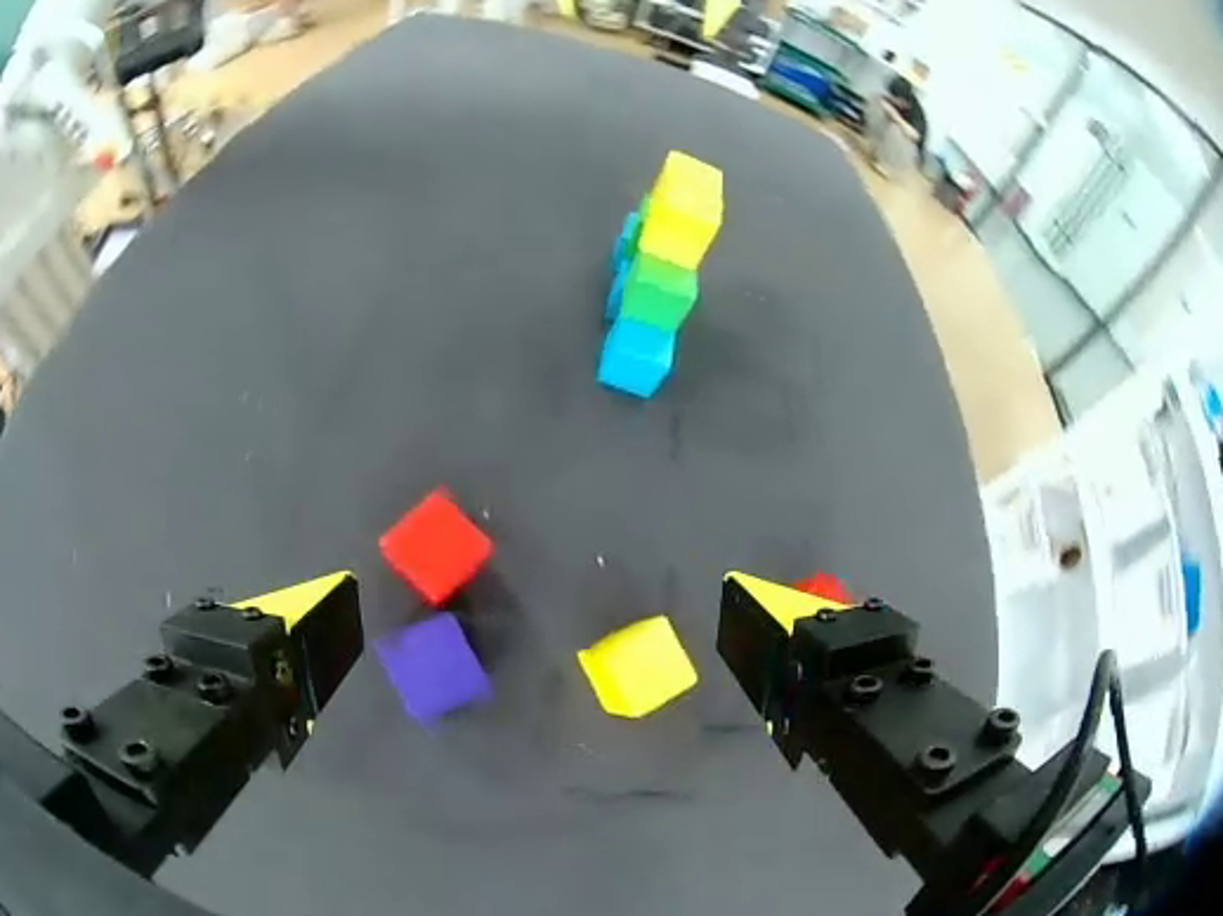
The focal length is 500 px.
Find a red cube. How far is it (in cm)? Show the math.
Location: (435, 548)
Endpoints: (403, 514), (472, 583)
Size in pixels = sqrt((472 - 403)**2 + (583 - 514)**2) = 98 px
True size ~ 3.5 cm
Depth = focal length * true size / size in pixels = 500 * 3.5 / 98 = 17.9 cm
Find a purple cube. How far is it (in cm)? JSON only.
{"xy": [430, 664], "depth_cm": 14.8}
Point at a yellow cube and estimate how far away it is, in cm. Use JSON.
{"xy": [638, 664], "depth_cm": 16.3}
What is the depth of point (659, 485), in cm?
23.9
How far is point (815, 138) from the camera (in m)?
0.585
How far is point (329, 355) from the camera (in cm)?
23.5
